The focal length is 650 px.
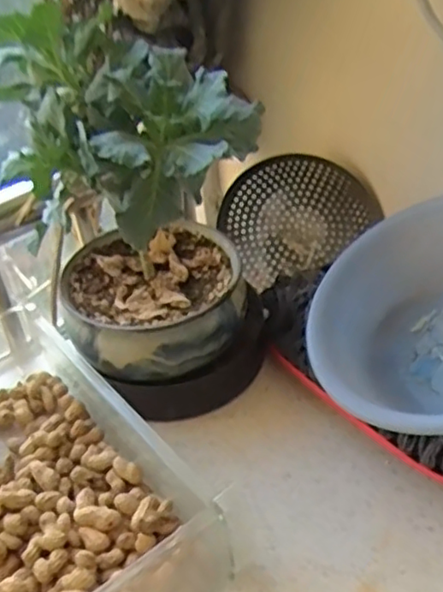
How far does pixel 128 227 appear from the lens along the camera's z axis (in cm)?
46.8

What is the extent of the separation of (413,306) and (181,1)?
39.6 centimetres

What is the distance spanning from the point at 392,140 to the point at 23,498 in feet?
1.68

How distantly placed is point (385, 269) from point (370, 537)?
0.25 m

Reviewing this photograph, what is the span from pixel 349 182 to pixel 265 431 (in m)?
0.30

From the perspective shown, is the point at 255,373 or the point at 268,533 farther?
the point at 255,373

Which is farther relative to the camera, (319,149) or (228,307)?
(319,149)

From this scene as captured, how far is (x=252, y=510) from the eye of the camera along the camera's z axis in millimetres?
587

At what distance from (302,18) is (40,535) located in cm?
57.4

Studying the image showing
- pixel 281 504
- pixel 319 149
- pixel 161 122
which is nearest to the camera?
pixel 161 122

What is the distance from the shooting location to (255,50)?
2.441 feet

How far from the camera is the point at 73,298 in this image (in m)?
0.67

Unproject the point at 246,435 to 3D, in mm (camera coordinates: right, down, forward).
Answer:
(26, 141, 654)

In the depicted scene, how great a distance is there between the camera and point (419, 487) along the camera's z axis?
59.7 centimetres

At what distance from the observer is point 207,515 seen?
1.600 ft

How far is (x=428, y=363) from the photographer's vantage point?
601 mm

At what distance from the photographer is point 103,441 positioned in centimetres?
66.1

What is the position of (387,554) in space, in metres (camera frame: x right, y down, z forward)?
(0.141, 0.219, 0.548)

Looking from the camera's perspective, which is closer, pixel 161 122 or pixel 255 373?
pixel 161 122

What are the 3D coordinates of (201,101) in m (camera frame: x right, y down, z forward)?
(-0.014, -0.133, 0.451)

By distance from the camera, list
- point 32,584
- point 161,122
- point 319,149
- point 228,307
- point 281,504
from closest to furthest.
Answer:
point 161,122 < point 32,584 < point 281,504 < point 228,307 < point 319,149

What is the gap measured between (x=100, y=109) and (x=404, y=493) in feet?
1.39

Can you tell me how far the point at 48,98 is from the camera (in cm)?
47.0
